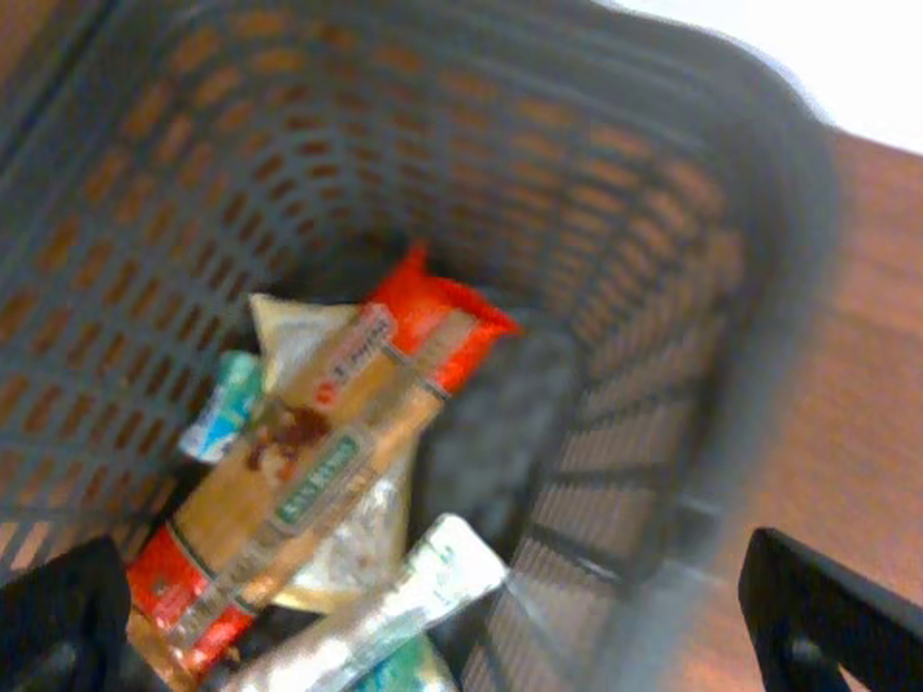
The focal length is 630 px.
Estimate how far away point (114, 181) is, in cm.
28.0
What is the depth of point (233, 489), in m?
0.391
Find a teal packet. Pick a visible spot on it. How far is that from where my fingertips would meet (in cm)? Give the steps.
Where the fingertips would meet: pixel (430, 568), depth ~ 9.5 cm
Teal packet: pixel (212, 433), depth ~ 40.1 cm
Forward = object depth - fingertip depth = 40.1 - 9.5 = 30.6 cm
Right of the fingertips ~ -14.3 cm
Down from the fingertips ~ 2.2 cm
Total distance = sqrt(forward**2 + right**2 + down**2) = sqrt(30.6**2 + (-14.3)**2 + 2.2**2) = 33.8 cm
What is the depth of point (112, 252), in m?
0.297
